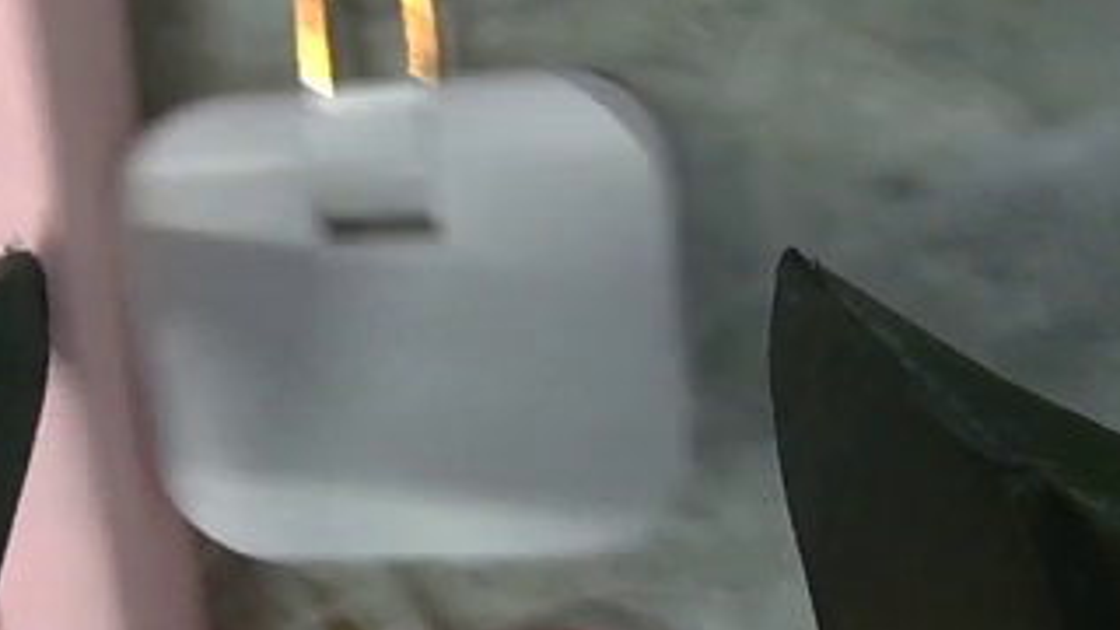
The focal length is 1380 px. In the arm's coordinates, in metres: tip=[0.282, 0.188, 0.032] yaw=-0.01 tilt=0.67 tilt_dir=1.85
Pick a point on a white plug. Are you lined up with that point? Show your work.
White plug: at (407, 309)
Where the gripper would land, going straight down: (414, 277)
Error right in the image ≈ -0.001 m
Error up in the image ≈ -0.004 m
Image right, in the arm's axes = (cos(yaw), sin(yaw)) = (cos(-0.01), sin(-0.01)) = (1.000, -0.010)
Image up, in the arm's axes = (-sin(yaw), cos(yaw)) = (0.010, 1.000)
Move = error right · image right + error up · image up = -0.001 · (1.000, -0.010) + (-0.004) · (0.010, 1.000) = (-0.001, -0.004) m
Goal = tip + move = (0.282, 0.188) + (-0.001, -0.004) = (0.281, 0.184) m
Length of the move = √((-0.001)² + (-0.004)²) = 0.004 m
Lined up (within 0.02 m)? 0.004 < 0.02, so yes
